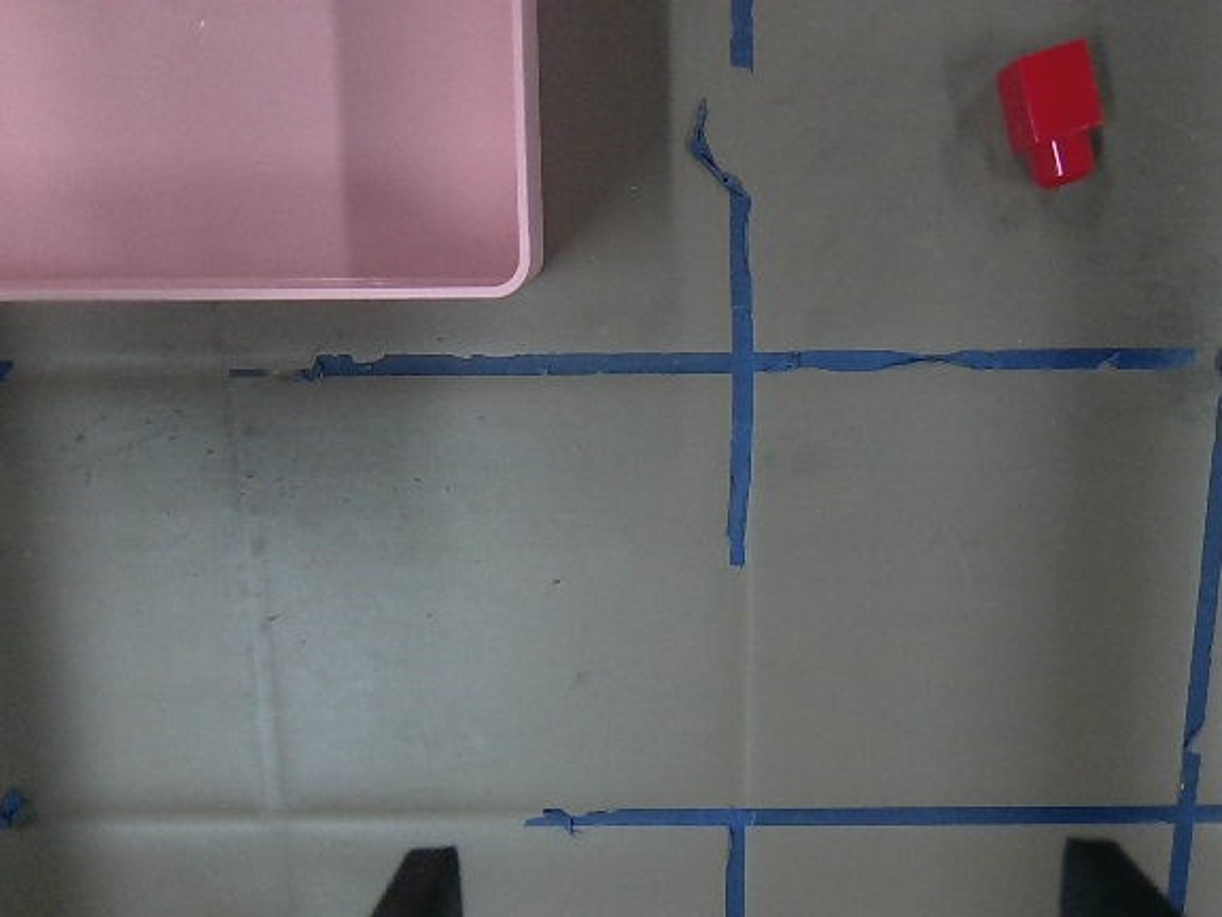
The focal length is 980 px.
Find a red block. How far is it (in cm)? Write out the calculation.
Pixel: (1051, 111)
Edge pixels: (1039, 52), (1072, 182)
Apparent size = sqrt((1072 - 1039)^2 + (182 - 52)^2) = 134 px
Real size: about 5.7 cm
Depth = focal length * real size / apparent size = 980 * 5.7 / 134 = 41.7 cm
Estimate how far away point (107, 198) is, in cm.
46.1
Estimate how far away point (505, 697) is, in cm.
51.1
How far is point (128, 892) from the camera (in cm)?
53.2
